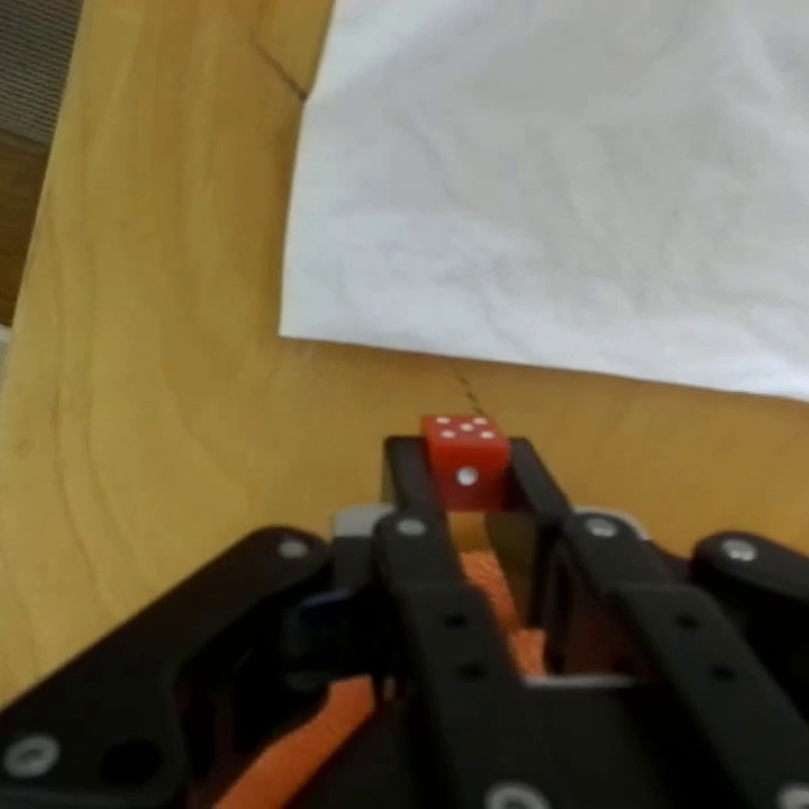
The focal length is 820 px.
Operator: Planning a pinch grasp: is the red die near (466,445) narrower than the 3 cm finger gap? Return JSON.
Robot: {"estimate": true}
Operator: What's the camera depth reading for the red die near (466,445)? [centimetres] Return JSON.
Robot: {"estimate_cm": 15.7}
